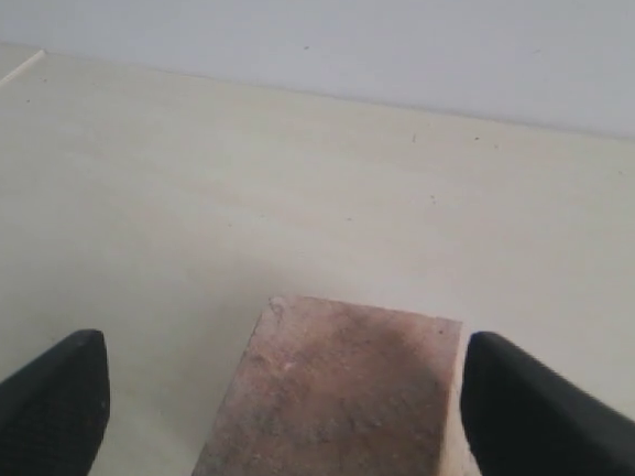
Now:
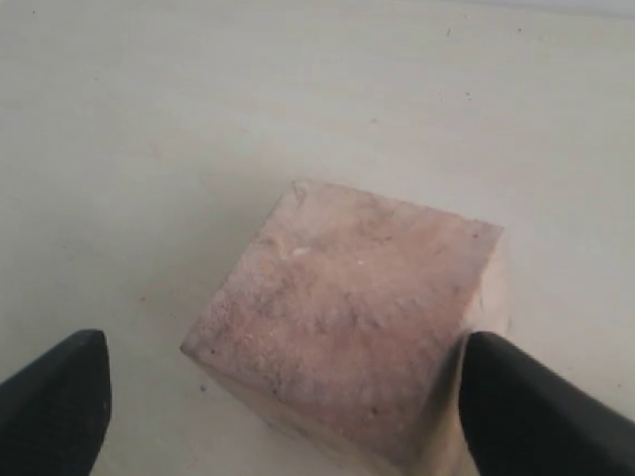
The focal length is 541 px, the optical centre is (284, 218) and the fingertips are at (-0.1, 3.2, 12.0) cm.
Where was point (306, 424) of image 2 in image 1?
out of view
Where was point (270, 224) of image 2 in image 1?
[255, 341]
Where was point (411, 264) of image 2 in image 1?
[392, 364]
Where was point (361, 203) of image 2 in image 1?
[336, 312]
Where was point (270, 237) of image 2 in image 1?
[258, 355]
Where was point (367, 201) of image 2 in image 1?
[340, 309]
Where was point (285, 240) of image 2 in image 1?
[273, 356]
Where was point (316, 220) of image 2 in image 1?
[298, 334]
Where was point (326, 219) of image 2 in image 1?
[307, 331]
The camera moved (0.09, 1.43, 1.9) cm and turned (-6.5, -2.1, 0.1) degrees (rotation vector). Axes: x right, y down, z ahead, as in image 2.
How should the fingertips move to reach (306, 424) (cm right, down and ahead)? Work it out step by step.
Same point in image 1: out of view, so can't triangulate
Depth by eye: about 12.4 cm
Right of the camera = (x - centre x) * depth / focal length = (306 - 284) * 12.4 / 541 = 0.5 cm
Down from the camera = (y - centre y) * depth / focal length = (424 - 218) * 12.4 / 541 = 4.7 cm
Offset = (right, down, depth) - fingertips = (0.5, 4.7, 12.4) - (-0.1, 3.2, 12.0) = (0.6, 1.5, 0.4) cm
Is that point where the fingertips would close? maybe
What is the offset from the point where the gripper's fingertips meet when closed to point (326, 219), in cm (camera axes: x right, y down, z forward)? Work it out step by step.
Same point in image 1: (307, 331)
Lens distortion: small
Corrected for the turn = (307, 331) rotated by (6.5, 2.1, -0.1) degrees = (327, 268)
Shift in y = 268 - 219 = 49 px
Pixels from centre = 268 - 218 = 50 px
Depth = (focal length * move down - pixels from centre * move ahead) / shift = (541 * 1.43 - 50 * 1.9) / 49 = (773.63 - 95) / 49 = 678.63 / 49 = 13.8 cm
Right of the camera = (x - centre x) * depth / focal length = (326 - 284) * 13.8 / 541 = 1.1 cm
Down from the camera = (y - centre y) * depth / focal length = (219 - 218) * 13.8 / 541 = 0.0 cm
Offset = (right, down, depth) - fingertips = (1.1, 0.0, 13.8) - (-0.1, 3.2, 12.0) = (1.2, -3.2, 1.8) cm
Is that point where the fingertips would close? no
